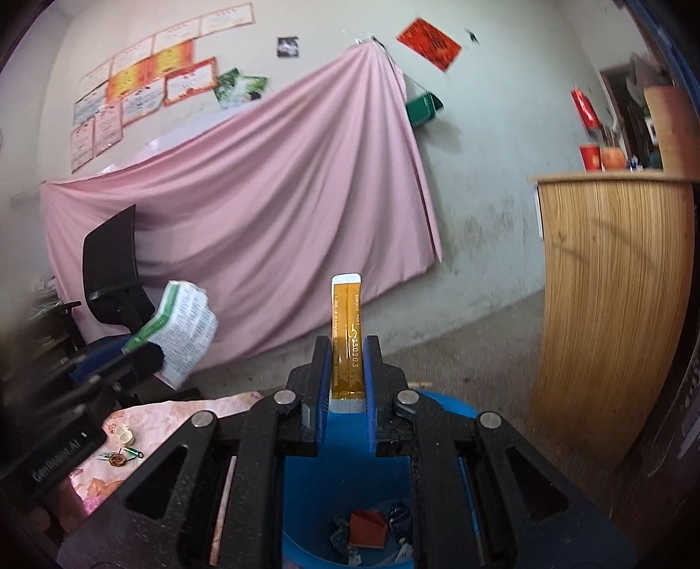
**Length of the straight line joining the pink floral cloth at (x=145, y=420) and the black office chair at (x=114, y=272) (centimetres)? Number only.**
79.7

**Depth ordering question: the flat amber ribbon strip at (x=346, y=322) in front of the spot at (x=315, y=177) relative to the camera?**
yes

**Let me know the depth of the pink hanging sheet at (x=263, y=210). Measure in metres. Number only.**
0.985

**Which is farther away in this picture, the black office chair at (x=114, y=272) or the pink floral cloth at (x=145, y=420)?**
black office chair

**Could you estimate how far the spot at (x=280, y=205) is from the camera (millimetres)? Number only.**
1008

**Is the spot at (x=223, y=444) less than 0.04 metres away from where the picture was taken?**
no

